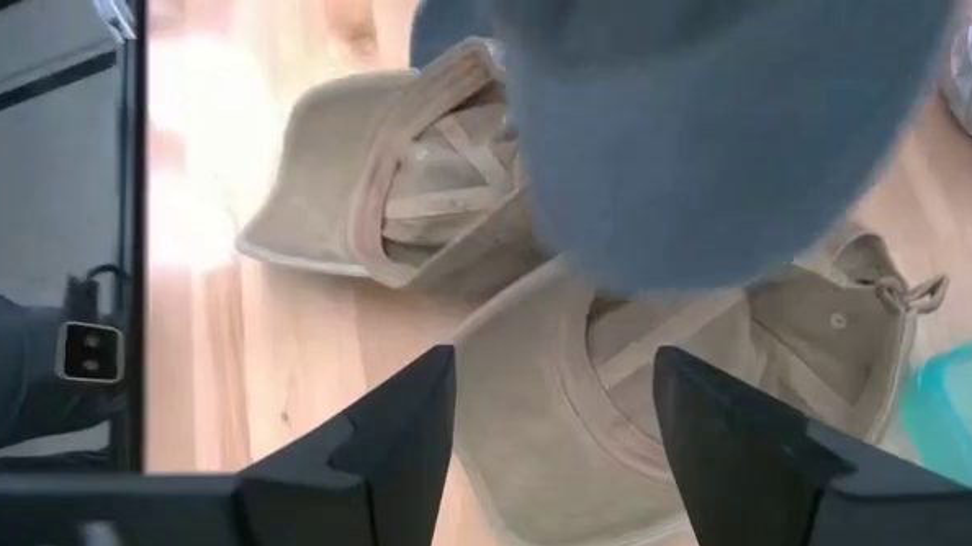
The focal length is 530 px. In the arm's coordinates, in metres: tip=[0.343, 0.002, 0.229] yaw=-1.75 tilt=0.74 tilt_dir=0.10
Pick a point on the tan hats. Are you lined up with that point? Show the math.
Tan hats: pixel (639, 407)
Spot straight below the gripper: (609, 446)
Offset right in the picture ≈ 0.017 m
Offset up in the picture ≈ 0.021 m
Picture right, in the arm's axes = (cos(yaw), sin(yaw)) = (cos(-1.75), sin(-1.75)) = (-0.178, -0.984)
Picture up, in the arm's axes = (-sin(yaw), cos(yaw)) = (0.984, -0.178)
Move = offset right × picture right + offset up × picture up = 0.017 × (-0.178, -0.984) + 0.021 × (0.984, -0.178) = (0.018, -0.020) m
New position = tip + move = (0.343, 0.002) + (0.018, -0.020) = (0.361, -0.018) m
Distance to move = √(0.018² + (-0.020)²) = 0.027 m
Lined up (within 0.02 m)? 0.027 ≥ 0.02, so no
